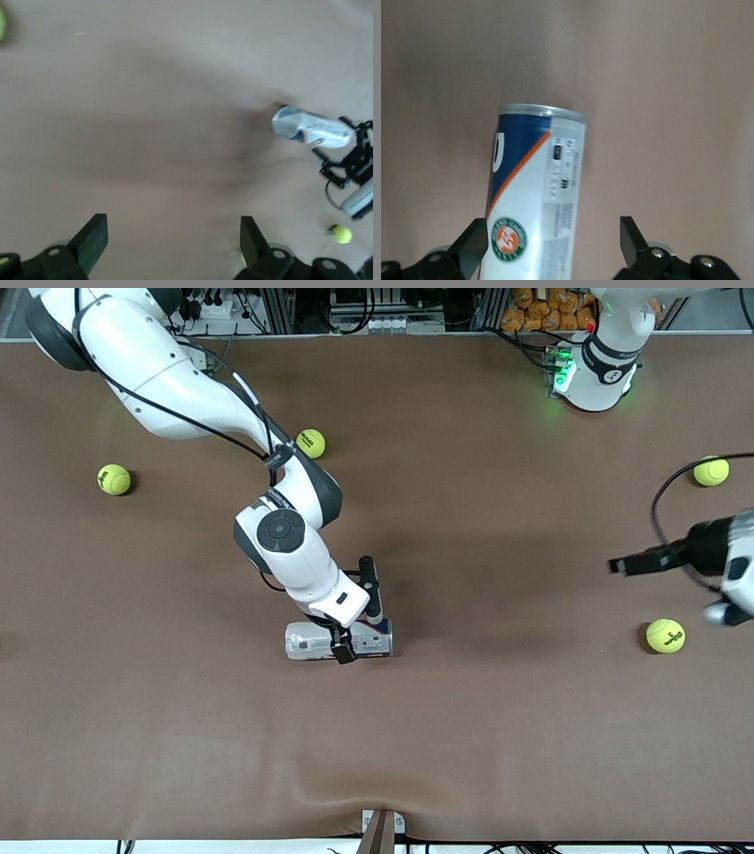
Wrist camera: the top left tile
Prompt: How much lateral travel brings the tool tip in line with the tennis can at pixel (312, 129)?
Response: Right by 10.9 in

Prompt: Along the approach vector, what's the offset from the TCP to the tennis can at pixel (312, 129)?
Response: Around 12.7 in

